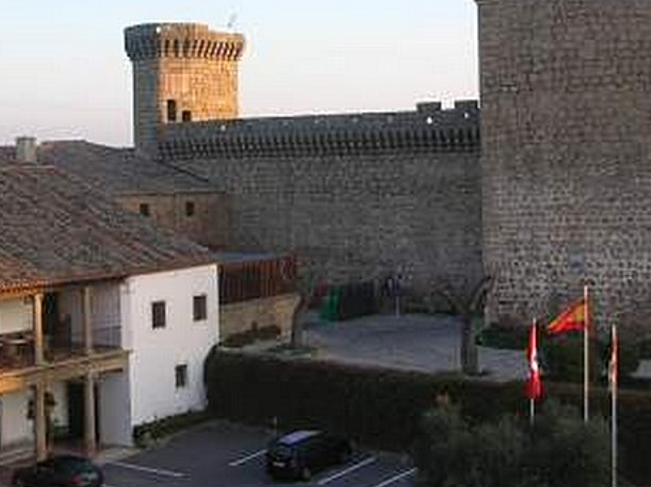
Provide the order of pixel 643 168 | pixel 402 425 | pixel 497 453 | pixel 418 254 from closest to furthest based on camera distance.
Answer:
pixel 497 453 → pixel 402 425 → pixel 643 168 → pixel 418 254

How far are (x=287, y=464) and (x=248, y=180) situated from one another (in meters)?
27.4

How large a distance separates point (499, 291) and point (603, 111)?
24.1ft

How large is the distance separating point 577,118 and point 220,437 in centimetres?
1575

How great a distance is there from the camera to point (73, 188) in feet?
138

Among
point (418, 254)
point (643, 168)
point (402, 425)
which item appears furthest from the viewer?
point (418, 254)

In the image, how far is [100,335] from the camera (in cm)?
3731

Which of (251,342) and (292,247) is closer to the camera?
(251,342)

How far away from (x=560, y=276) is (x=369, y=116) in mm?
14070

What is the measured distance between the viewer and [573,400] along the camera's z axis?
31676 millimetres

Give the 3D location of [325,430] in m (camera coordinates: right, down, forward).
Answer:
(0.00, 5.38, 36.18)

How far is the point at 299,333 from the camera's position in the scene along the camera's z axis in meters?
43.1

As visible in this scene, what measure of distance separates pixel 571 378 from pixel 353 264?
21.4m

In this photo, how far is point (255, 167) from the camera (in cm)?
5793

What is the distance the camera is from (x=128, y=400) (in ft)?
121

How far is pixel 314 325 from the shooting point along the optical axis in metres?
50.6

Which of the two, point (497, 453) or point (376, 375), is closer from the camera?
point (497, 453)

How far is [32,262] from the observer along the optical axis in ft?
115

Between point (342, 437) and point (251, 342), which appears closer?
point (342, 437)

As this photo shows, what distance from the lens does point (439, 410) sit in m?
27.7

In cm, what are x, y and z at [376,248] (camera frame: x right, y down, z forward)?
(220, 21, 5357)

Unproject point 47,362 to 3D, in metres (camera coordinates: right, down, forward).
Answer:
(-7.67, 3.28, 34.77)

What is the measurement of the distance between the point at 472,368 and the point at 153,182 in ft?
81.8
